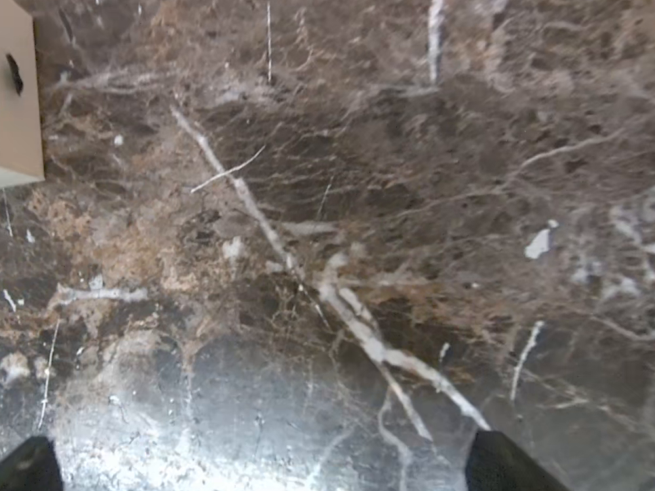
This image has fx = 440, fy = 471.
How far does the spot at x=434, y=71 lie from the point of view of this shot? Answer in a sentence.
=> It's roughly 175 millimeters from the lens.
The spot at x=364, y=82: less than 400 millimeters from camera? (yes/no)
=> yes
Find the distance between the spot at x=76, y=280 and the camera. Tell me briefly.
=> Roughly 179 millimeters from the viewpoint.
What depth does the camera see the spot at x=21, y=319 at? Answer in a sentence.
=> It's roughly 180 millimeters from the lens.
how far away is the spot at x=35, y=76 from the camera in this shot
Tell me briefly.
=> Depth: 180 millimeters.
Please give distance of the spot at x=21, y=319 from the spot at x=76, y=280. Answer in a sentence.
=> It's about 31 millimeters.
Let me check the distance from the spot at x=631, y=336 to the spot at x=434, y=71. Tell me briefly.
=> Around 111 millimeters.
